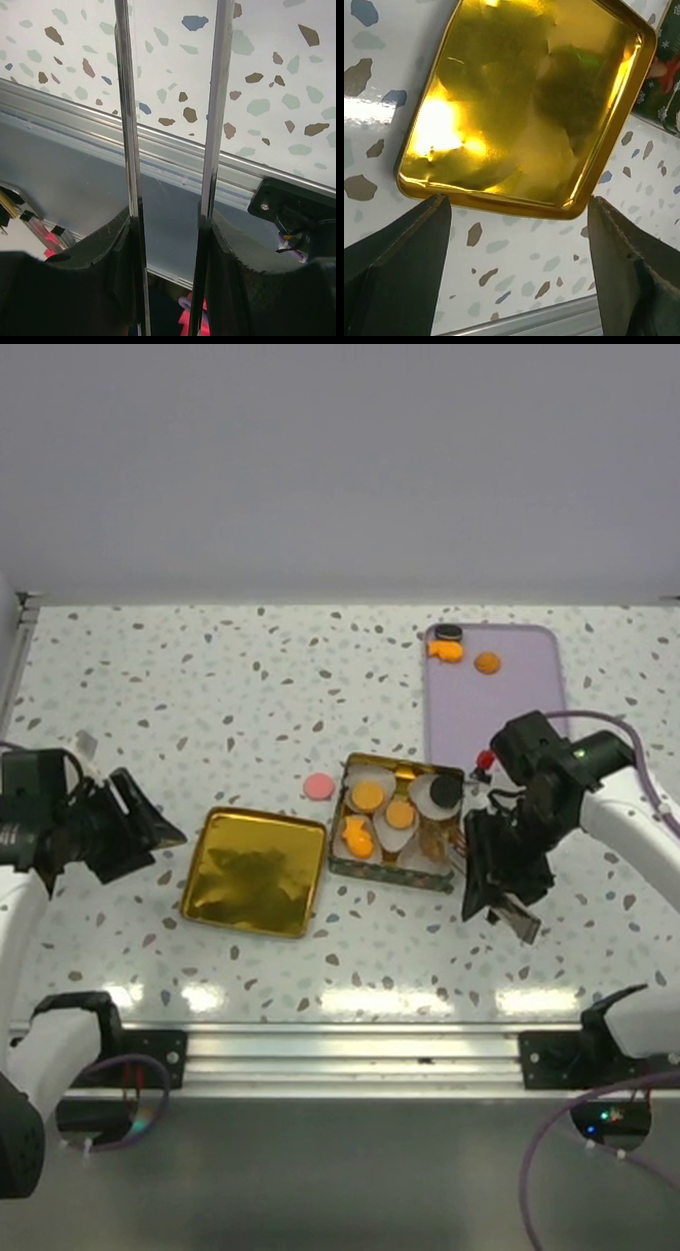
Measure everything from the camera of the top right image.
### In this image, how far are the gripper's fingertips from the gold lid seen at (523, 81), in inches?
Roughly 5.8 in.

